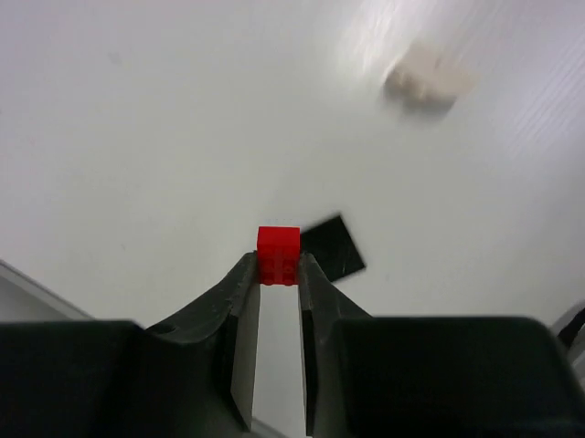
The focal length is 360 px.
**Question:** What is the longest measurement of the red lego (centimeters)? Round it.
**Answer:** 2

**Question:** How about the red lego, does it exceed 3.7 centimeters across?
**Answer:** nope

